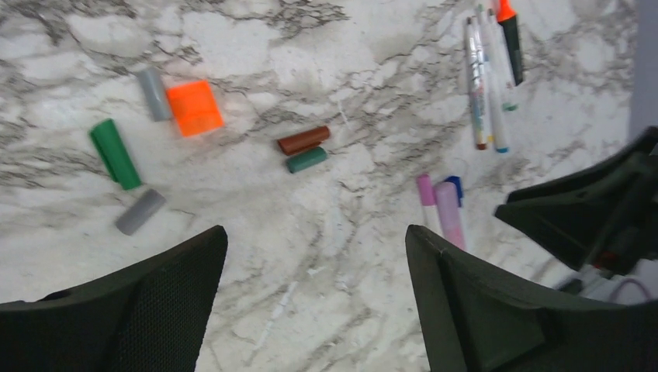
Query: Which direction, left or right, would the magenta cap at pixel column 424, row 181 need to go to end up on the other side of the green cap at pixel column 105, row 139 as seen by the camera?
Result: left
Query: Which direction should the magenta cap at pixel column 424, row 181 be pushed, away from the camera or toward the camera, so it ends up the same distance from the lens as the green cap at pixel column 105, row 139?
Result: toward the camera
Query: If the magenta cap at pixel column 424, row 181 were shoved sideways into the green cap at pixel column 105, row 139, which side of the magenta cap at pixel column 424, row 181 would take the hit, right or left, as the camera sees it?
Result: left
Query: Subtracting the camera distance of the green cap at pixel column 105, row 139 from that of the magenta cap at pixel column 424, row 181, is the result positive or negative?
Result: positive
